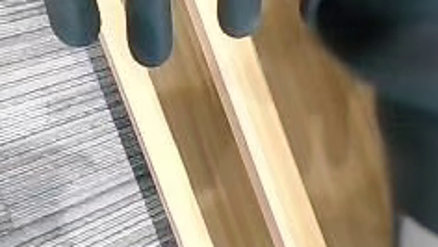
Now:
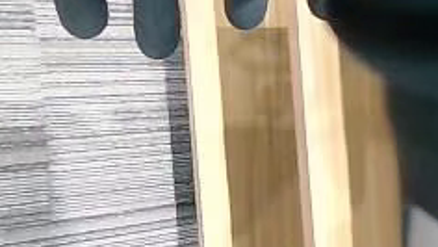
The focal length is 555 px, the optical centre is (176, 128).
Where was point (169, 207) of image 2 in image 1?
[129, 182]
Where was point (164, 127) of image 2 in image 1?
[101, 106]
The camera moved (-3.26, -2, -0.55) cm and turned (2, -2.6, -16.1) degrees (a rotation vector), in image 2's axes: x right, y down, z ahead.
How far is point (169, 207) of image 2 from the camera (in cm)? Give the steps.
In image 1: (129, 182)
Lens distortion: small
With the camera's turn undone = (129, 182) rotated by (-2, 2.6, 16.1) degrees = (138, 189)
Parallax in x = 138 - 169 = -31 px
Pixels from centre = 138 - 176 = -38 px
Depth = (focal length × move right - pixels from centre × move ahead) / parallax = (555 × (-3.26) - (-38) × (-0.55)) / (-31) = (-1809.3 - 20.9) / (-31) = -1830.2 / (-31) = 59.0 cm
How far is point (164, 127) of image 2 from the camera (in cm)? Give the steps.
In image 1: (101, 106)
Lens distortion: small
With the camera's turn undone = (101, 106) rotated by (-2, 2.6, 16.1) degrees = (133, 109)
Parallax in x = 133 - 164 = -31 px
Pixels from centre = 133 - 176 = -43 px
Depth = (focal length × move right - pixels from centre × move ahead) / parallax = (555 × (-3.26) - (-43) × (-0.55)) / (-31) = (-1809.3 - 23.65) / (-31) = -1832.95 / (-31) = 59.1 cm
